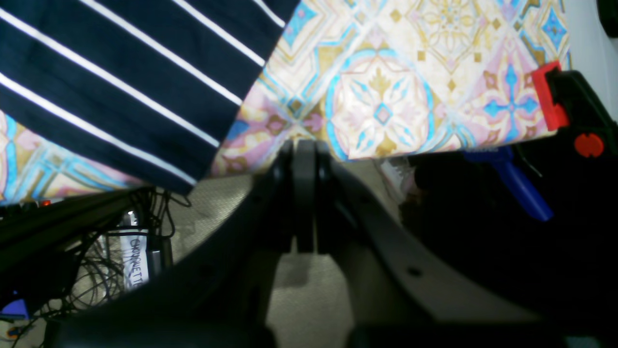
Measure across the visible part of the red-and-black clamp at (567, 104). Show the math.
Real span ≈ 8.7 cm
Opposite edges: (541, 66), (602, 155)
Span in pixels = sqrt((602 - 541)^2 + (155 - 66)^2) = 108 px
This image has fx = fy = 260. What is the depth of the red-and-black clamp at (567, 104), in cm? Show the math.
Distance from the camera = focal length * real span / span in pixels = 260 * 8.7 / 108 = 20.9 cm
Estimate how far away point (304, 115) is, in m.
0.164
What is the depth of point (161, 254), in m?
0.777
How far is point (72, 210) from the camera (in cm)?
41.5
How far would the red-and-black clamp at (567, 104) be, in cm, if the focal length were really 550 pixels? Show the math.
Distance from the camera = focal length * real span / span in pixels = 550 * 8.7 / 108 = 44.3 cm
